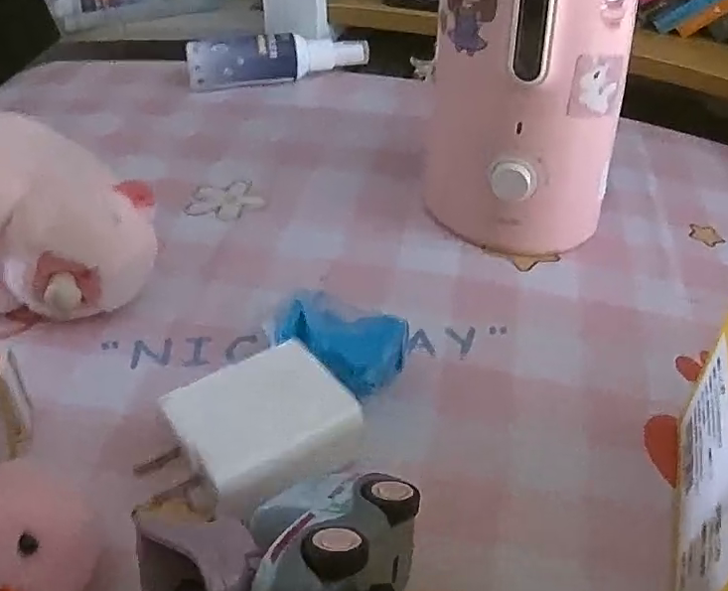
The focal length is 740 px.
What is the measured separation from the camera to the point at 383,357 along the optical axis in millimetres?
241

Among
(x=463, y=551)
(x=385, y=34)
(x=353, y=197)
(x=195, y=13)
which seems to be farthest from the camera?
(x=195, y=13)

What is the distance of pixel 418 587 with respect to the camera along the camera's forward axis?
0.641ft

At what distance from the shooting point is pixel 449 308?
0.962 ft

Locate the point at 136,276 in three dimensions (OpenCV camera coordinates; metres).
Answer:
(-0.085, -0.009, 0.271)

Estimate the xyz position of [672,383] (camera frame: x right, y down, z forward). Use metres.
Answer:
(0.119, 0.030, 0.266)

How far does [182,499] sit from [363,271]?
5.13 inches

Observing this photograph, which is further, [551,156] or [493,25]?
[551,156]

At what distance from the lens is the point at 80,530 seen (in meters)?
0.172

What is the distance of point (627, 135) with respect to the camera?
436 mm

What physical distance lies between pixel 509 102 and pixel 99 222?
0.529 feet

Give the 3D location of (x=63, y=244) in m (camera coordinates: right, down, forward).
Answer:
(-0.107, -0.021, 0.251)

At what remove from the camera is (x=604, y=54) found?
271 millimetres

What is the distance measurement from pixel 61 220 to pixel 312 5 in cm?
28.4

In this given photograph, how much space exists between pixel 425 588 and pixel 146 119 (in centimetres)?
33.5

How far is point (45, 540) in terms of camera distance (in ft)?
0.538

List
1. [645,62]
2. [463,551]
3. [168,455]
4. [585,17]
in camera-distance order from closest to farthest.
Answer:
[463,551], [168,455], [585,17], [645,62]

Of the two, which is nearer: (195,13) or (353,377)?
(353,377)

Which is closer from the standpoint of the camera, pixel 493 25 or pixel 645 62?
pixel 493 25

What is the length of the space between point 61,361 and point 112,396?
0.103 ft

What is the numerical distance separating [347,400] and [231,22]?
0.458m

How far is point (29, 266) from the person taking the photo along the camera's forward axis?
0.824 ft

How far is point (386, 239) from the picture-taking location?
1.077 ft
